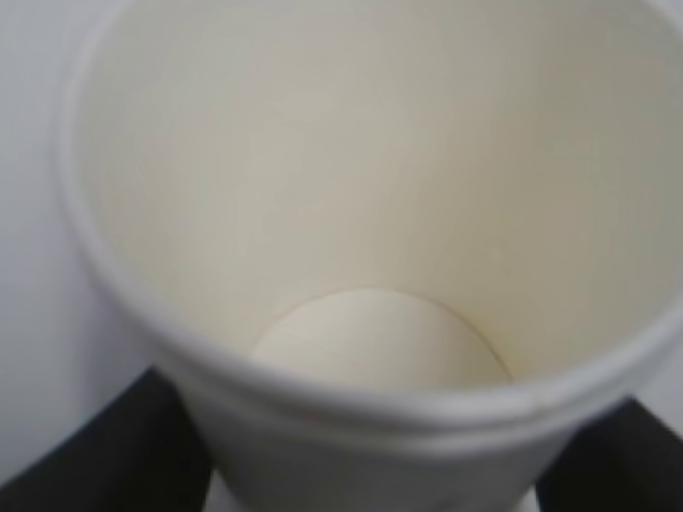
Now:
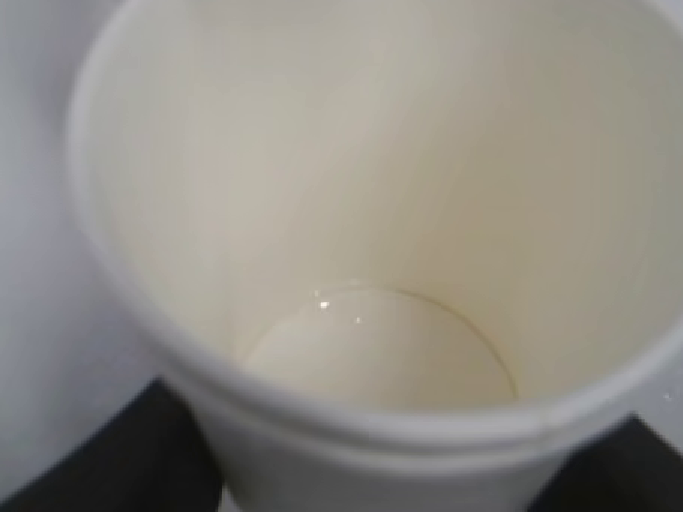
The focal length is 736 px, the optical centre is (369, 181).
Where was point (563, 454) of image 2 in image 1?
on the gripper
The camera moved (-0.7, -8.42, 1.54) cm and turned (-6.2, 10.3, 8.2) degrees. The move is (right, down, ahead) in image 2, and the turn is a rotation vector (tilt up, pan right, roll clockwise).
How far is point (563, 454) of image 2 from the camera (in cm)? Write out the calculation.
In image 1: it moves with the camera, so can't triangulate
Estimated depth ≈ 9.7 cm
